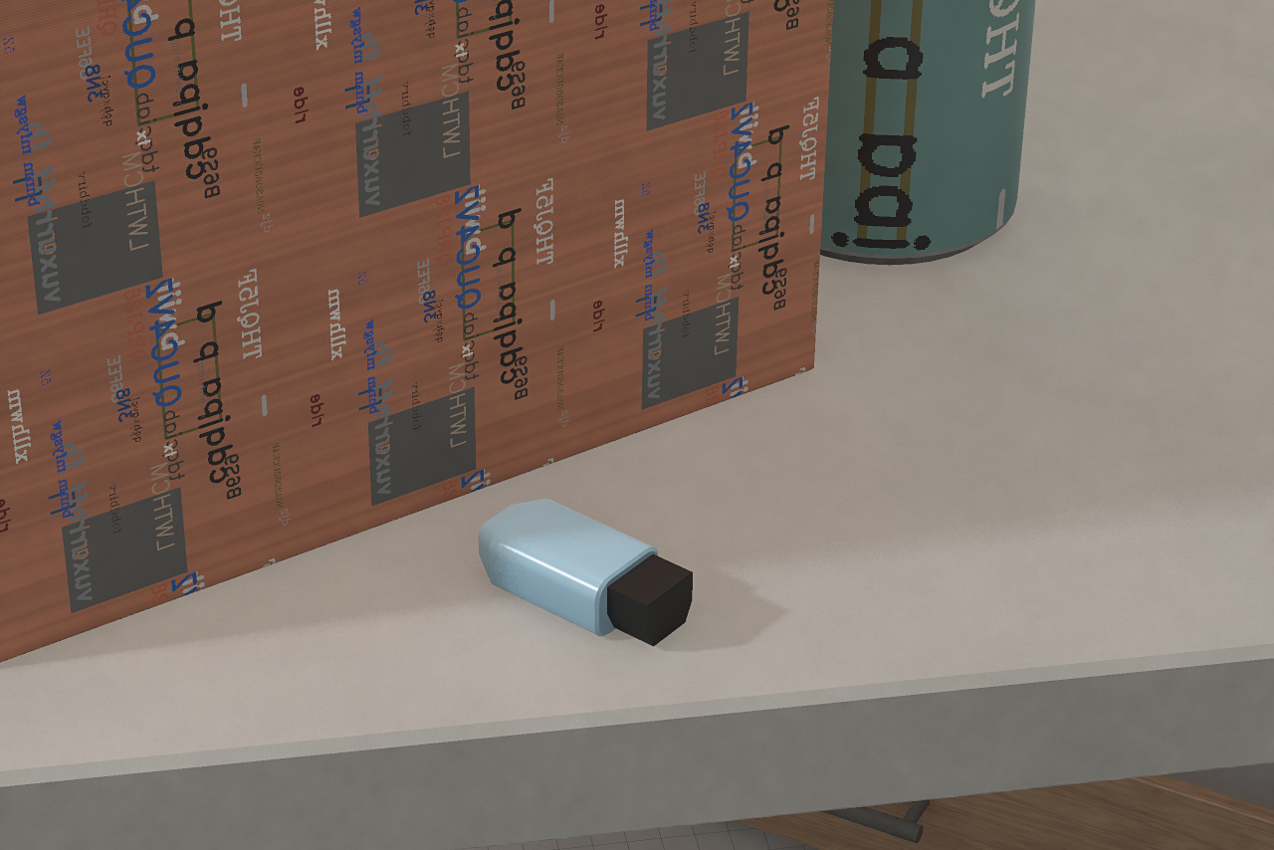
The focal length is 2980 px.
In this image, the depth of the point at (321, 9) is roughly 21 in.
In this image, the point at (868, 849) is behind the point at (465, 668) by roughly 49 in.
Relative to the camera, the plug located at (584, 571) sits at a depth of 22 in.
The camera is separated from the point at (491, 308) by 23 in.
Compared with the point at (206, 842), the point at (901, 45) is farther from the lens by 4 in.
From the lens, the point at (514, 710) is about 22 in away.
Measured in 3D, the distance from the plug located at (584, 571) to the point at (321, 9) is 5 in.
